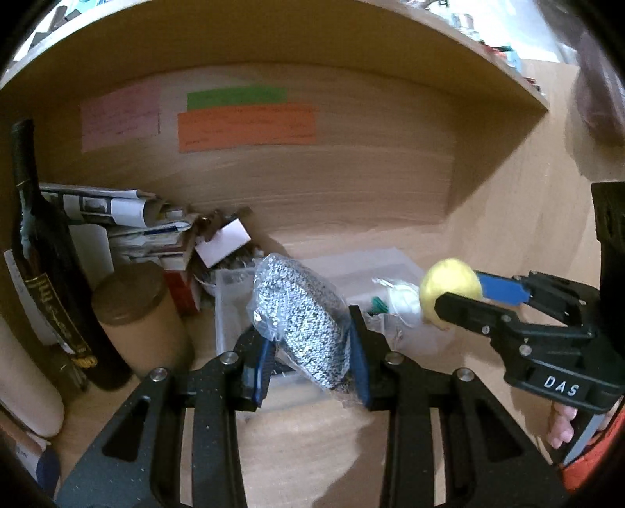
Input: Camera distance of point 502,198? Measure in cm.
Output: 33.1
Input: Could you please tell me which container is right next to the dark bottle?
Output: The container with the brown lid
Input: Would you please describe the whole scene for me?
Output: Black gripper jaws reach into a light wooden shelf area with a dark bottle, a brown-lidded container and a pile of papers on the left. A silvery item in clear wrapping is near the middle by a translucent plastic bin, and another black gripper on the right holds a yellow round object. Pink, green and orange paper notes are on the back wall.
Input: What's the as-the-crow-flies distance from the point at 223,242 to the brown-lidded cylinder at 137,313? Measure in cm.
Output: 15.7
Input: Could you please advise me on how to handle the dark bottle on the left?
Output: Grip it firmly around the body and keep it upright, since it looks like glass and could break if it tips over.
